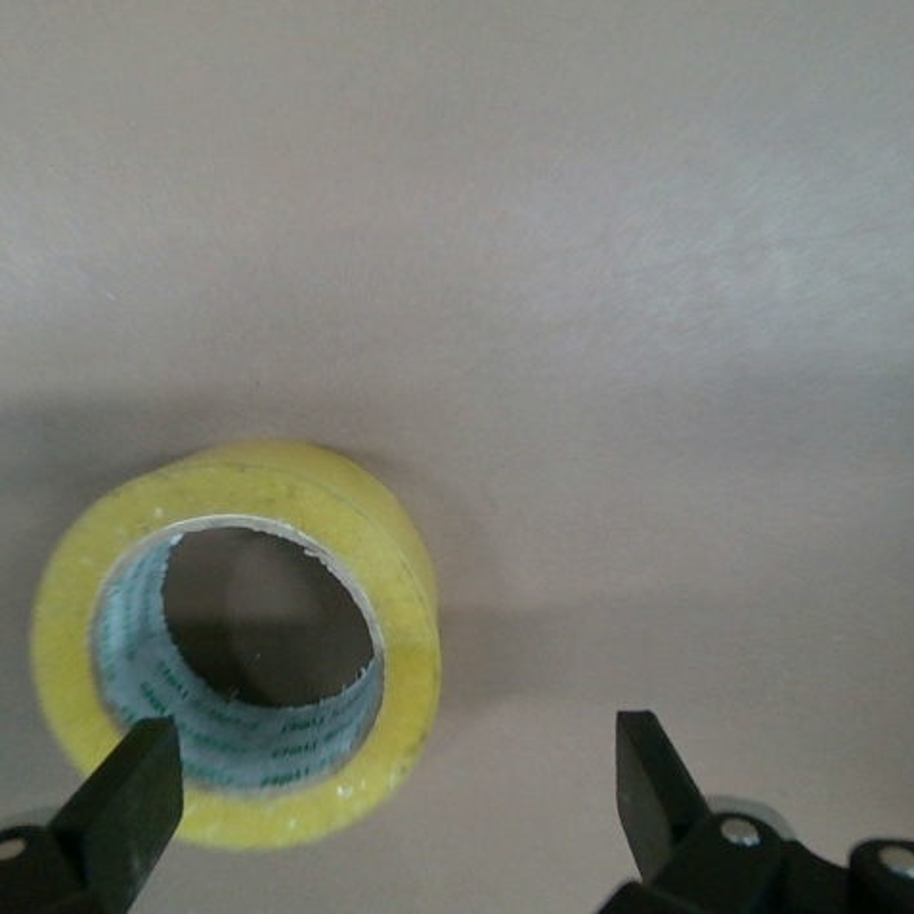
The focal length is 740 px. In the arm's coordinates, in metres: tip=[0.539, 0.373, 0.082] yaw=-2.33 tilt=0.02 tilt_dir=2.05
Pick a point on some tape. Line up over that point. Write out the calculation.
Tape: pixel (276, 775)
Going straight down, the gripper lands at: (406, 673)
Gap right in the image: about -0.038 m
Gap up in the image: about -0.034 m
Image right, in the arm's axes = (cos(yaw), sin(yaw)) = (cos(-2.33), sin(-2.33)) = (-0.688, -0.725)
Image up, in the arm's axes = (-sin(yaw), cos(yaw)) = (0.725, -0.688)
Move = gap right * image right + gap up * image up = -0.038 * (-0.688, -0.725) + (-0.034) * (0.725, -0.688) = (0.001, 0.051) m
Target = tip + move = (0.539, 0.373) + (0.001, 0.051) = (0.540, 0.424) m
Length of the move = sqrt(0.001^2 + 0.051^2) = 0.051 m
Lined up before moving (within 0.02 m)? 0.051 >= 0.02, so no
